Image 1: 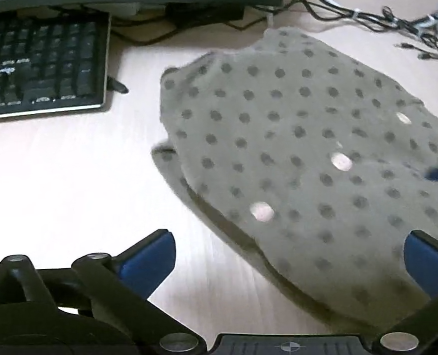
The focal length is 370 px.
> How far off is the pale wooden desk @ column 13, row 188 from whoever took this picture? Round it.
The distance between the lens and the pale wooden desk @ column 13, row 188 is 29 cm.
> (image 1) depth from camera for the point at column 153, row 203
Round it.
Relative to the camera, the point at column 153, row 203 sits at a depth of 30 cm.
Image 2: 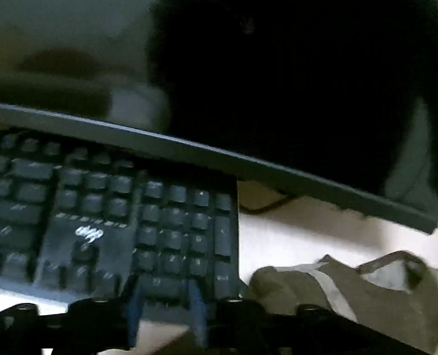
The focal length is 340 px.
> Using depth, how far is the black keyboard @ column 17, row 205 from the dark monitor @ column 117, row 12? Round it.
The straight-line distance between the black keyboard @ column 17, row 205 and the dark monitor @ column 117, row 12 is 16 cm.
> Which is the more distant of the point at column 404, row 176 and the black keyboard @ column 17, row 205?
Seen from the camera, of the point at column 404, row 176 and the black keyboard @ column 17, row 205 the further one is the point at column 404, row 176.
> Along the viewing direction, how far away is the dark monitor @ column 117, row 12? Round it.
The distance from the camera to the dark monitor @ column 117, row 12 is 21 cm.
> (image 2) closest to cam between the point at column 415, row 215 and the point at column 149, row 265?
The nearer to the camera, of the point at column 415, row 215 and the point at column 149, row 265, is the point at column 149, row 265.
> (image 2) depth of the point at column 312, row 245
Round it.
The scene depth at the point at column 312, row 245 is 37 cm.
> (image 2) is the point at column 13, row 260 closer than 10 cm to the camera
Nope
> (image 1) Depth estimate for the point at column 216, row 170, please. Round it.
The range from the camera to the point at column 216, row 170 is 27 cm.
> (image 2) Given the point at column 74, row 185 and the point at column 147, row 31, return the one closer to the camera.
Of the two, the point at column 74, row 185 and the point at column 147, row 31, the one nearest the camera is the point at column 147, row 31.
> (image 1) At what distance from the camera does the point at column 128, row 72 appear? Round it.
Measured from the camera, the point at column 128, row 72 is 43 cm away.
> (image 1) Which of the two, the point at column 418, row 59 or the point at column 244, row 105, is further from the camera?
Comparing the point at column 244, row 105 and the point at column 418, row 59, the more distant object is the point at column 418, row 59.
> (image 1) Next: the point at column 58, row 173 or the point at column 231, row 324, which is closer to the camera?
Weighing the point at column 58, row 173 against the point at column 231, row 324 for camera distance, the nearer is the point at column 231, row 324.
